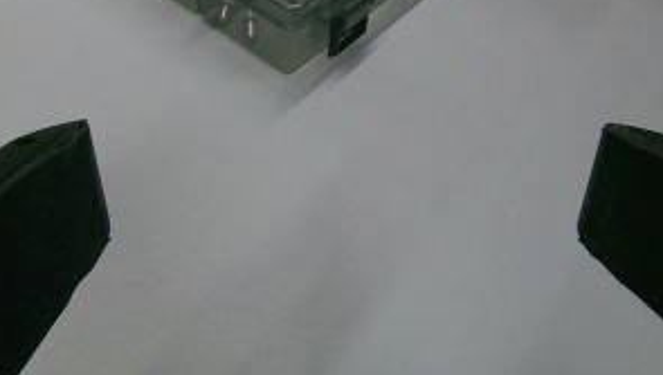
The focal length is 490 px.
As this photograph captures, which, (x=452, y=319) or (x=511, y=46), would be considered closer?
(x=452, y=319)

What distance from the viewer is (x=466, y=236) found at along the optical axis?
0.201 meters

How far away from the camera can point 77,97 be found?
0.219 meters

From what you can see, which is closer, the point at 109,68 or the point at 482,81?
the point at 109,68

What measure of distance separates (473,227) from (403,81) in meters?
0.084

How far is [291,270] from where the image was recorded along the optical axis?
0.184 metres

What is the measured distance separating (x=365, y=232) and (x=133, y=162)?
0.102 metres

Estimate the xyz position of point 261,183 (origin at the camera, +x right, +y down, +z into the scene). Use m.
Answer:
(-0.029, -0.002, 0.204)

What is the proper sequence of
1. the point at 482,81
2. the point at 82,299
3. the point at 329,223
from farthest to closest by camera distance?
the point at 482,81
the point at 329,223
the point at 82,299

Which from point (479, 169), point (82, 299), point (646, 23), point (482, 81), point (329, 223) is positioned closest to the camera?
point (82, 299)

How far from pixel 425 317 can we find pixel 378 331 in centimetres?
1.9

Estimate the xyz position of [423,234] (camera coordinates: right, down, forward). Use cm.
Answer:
(3.7, 1.9, 19.9)

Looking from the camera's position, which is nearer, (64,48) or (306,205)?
(306,205)

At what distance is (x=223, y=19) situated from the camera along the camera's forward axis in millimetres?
241

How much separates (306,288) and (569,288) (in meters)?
0.103

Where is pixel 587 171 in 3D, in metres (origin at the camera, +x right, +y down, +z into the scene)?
(0.117, -0.007, 0.227)

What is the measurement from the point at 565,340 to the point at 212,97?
0.179 meters

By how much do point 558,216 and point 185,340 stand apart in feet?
0.524

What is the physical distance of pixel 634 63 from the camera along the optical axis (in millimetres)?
273

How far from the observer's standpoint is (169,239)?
18.6 centimetres

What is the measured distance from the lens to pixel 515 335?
0.181 metres

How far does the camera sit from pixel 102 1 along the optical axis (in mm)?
255

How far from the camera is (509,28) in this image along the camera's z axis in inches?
10.95
